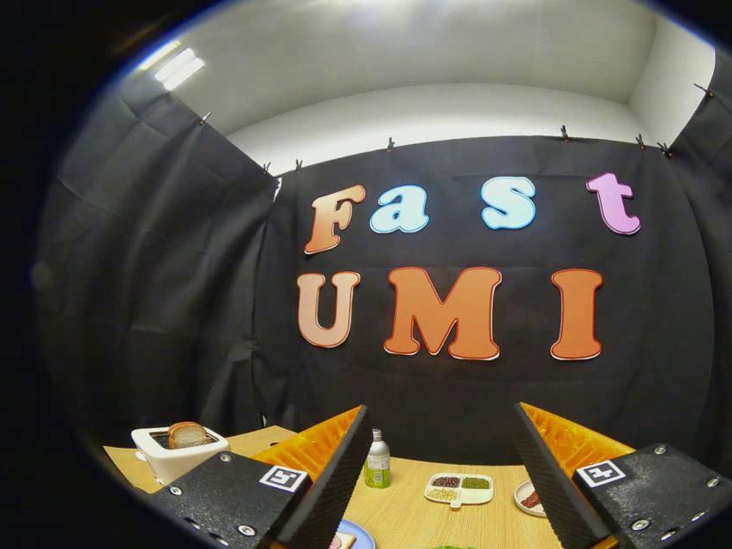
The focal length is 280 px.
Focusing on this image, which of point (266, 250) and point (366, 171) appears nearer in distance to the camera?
point (366, 171)

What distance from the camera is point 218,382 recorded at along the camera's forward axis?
1.06 meters

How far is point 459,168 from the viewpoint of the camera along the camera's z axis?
1.04 meters

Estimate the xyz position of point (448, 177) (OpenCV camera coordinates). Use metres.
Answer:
(0.308, -0.453, 1.041)

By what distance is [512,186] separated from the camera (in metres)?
0.90

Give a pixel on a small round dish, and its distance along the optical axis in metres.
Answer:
(527, 497), 0.333 metres

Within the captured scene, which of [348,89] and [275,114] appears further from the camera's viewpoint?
[275,114]

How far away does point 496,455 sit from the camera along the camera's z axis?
0.62m

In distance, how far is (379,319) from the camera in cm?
95.8

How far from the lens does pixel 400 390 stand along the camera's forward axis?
84.2 centimetres

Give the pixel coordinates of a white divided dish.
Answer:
(459, 490)

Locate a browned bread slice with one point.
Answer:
[187, 435]

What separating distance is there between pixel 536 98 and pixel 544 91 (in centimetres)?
19.8

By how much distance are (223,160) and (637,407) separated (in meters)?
2.13

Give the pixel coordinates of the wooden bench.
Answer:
(408, 514)

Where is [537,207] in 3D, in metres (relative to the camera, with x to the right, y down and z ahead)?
(0.578, -0.286, 0.824)

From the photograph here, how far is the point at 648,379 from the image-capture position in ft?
1.50

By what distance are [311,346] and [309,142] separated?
1.96 metres

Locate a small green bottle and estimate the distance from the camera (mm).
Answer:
(378, 461), 505 mm

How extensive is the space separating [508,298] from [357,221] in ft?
2.31

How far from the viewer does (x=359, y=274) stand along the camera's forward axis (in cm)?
106.0

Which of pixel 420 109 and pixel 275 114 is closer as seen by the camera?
pixel 420 109
